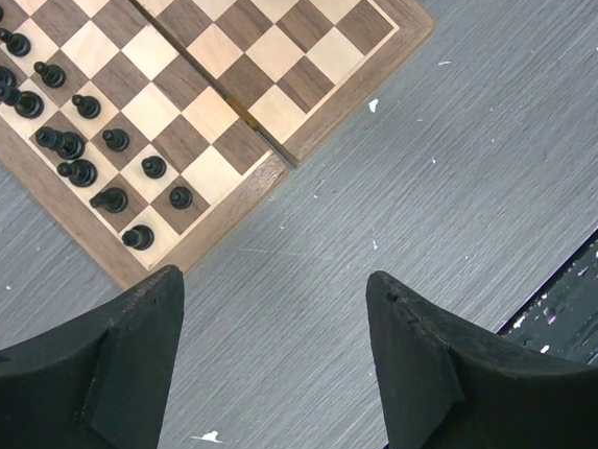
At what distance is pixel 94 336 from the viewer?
0.084 m

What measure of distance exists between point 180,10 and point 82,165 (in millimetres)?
127

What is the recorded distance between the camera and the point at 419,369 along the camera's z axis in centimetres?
9.1

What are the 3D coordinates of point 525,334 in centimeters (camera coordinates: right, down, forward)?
(17.5, 8.5, 35.4)

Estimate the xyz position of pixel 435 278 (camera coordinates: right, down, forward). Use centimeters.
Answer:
(10.4, 4.1, 34.9)

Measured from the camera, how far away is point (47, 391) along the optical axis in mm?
62

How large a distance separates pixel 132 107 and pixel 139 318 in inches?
9.69

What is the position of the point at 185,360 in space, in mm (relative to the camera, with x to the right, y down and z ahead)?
(-86, 103, 335)

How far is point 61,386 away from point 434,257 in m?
0.316

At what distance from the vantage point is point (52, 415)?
0.208 ft

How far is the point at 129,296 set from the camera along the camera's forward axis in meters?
0.113

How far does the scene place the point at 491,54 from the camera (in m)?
0.355

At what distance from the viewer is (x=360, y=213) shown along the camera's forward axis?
346 mm

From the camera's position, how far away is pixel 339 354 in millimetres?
344

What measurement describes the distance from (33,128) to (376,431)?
0.334 meters

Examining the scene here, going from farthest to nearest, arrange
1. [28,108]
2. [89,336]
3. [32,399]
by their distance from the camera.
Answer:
[28,108], [89,336], [32,399]

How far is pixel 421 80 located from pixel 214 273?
0.709 feet

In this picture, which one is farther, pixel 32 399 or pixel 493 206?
pixel 493 206

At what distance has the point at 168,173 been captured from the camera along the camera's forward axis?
1.020ft

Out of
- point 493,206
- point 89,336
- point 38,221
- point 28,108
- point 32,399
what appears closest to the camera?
point 32,399

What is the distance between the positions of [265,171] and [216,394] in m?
0.170

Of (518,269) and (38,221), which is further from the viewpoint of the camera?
(518,269)

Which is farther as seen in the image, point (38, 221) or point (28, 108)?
point (38, 221)
